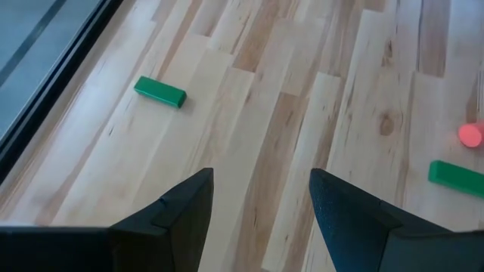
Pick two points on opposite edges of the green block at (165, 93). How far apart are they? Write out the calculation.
Real size ≈ 7.7 cm
Edges: (136, 83), (184, 100)
Size in pixels = √((184 − 136)² + (100 − 83)²) = 51 px
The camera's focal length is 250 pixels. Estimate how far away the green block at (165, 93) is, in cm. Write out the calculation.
Depth = focal length × real size / size in pixels = 250 × 7.7 / 51 = 37.7 cm
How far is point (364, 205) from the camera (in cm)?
7.2
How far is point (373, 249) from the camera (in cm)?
6.5
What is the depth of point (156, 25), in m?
0.416
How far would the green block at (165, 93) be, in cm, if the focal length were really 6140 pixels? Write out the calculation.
Depth = focal length × real size / size in pixels = 6140 × 7.7 / 51 = 927.0 cm
